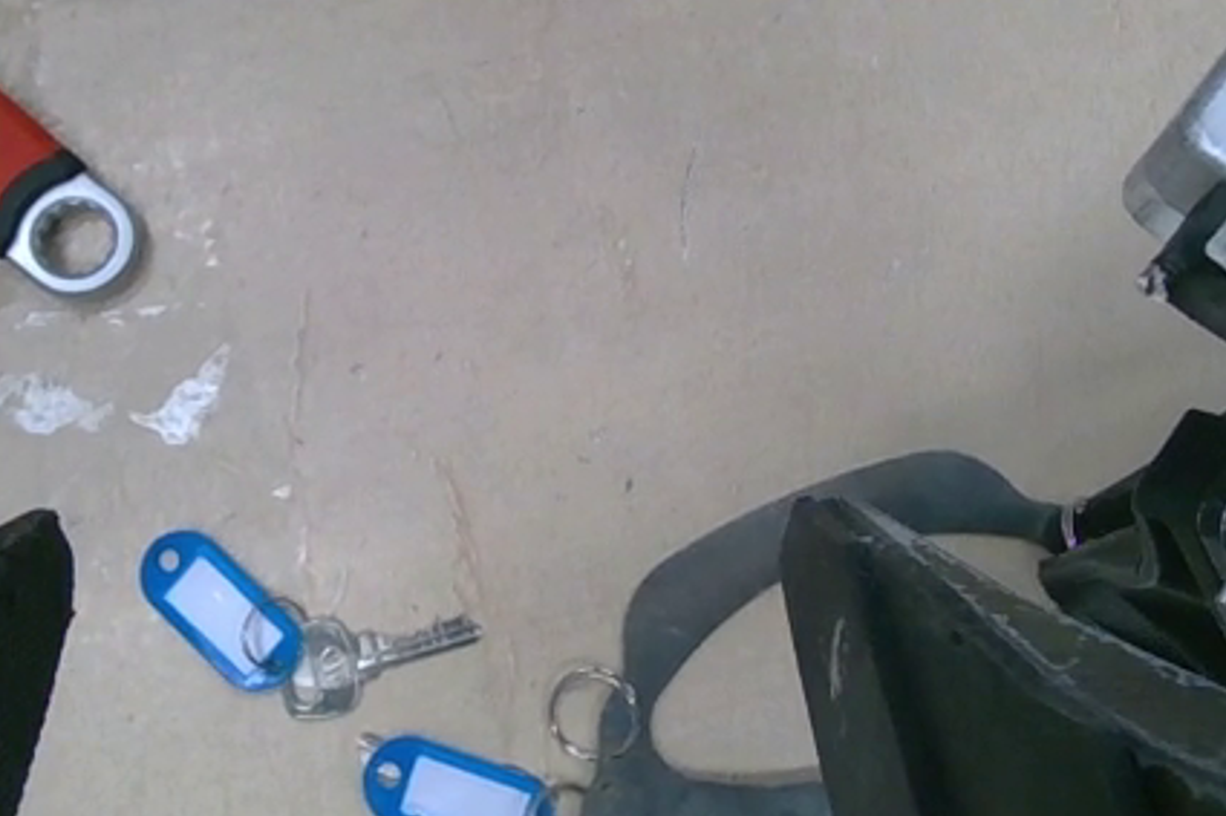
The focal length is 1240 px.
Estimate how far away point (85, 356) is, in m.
0.330
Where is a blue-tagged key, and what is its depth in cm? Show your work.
Position in the image: (209, 598)
Edges: (155, 542), (287, 675)
Apparent size = √((287 - 155)² + (675 - 542)²) = 187 px
Actual size ≈ 4.9 cm
Depth = focal length · actual size / apparent size = 1240 · 4.9 / 187 = 32.5 cm
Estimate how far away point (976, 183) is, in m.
0.338
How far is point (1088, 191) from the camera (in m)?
0.338
